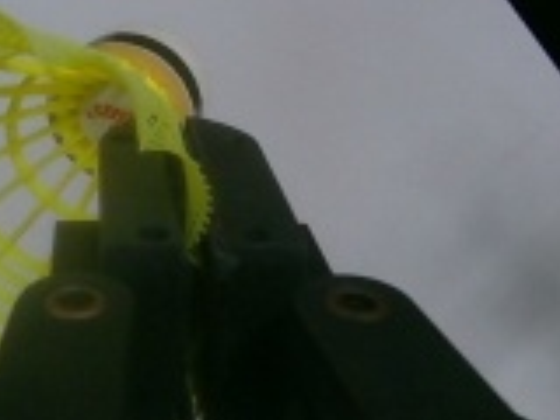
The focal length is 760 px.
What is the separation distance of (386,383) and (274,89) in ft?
1.439

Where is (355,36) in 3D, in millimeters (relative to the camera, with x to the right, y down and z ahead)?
(51, -122, 550)

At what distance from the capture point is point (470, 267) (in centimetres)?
53.9

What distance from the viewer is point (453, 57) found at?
23.53 inches

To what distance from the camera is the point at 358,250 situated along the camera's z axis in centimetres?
49.2

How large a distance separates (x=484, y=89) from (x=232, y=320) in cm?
55.5

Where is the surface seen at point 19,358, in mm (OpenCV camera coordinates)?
(-22, 13, 64)

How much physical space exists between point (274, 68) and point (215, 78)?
0.047m

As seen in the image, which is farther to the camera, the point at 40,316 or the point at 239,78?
the point at 239,78

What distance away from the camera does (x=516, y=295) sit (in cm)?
55.3

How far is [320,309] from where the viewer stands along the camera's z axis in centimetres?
7.6

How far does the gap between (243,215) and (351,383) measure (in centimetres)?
2.8

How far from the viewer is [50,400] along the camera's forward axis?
0.195 feet

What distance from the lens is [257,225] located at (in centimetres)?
8.7

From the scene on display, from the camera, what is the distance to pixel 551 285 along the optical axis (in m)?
0.574

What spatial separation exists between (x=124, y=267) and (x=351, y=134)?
0.446m

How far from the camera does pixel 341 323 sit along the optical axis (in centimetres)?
7.5

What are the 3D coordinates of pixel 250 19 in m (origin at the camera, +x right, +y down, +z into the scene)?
(-0.020, -0.126, 0.503)

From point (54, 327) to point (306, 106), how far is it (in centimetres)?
44.5
